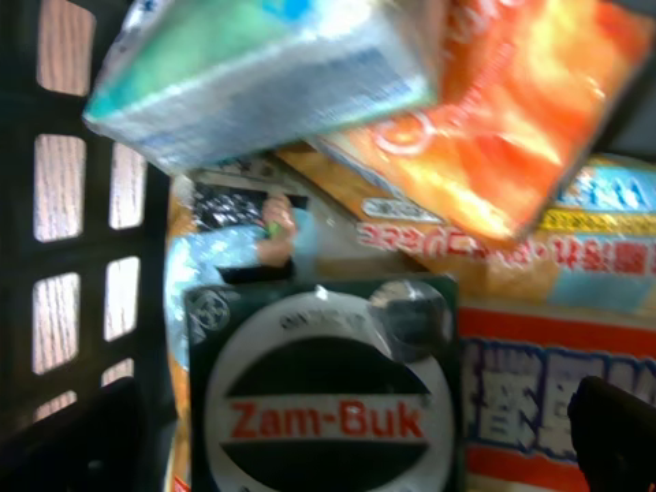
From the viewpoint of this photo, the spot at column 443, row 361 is 0.093m away.
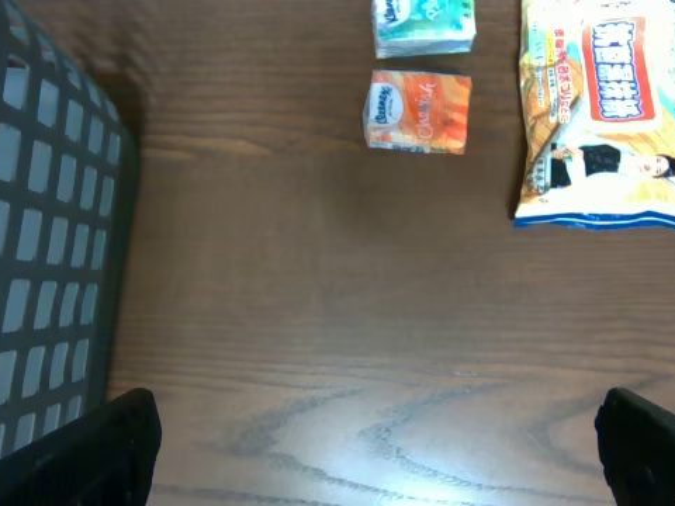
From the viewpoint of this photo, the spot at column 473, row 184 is 0.337m away.
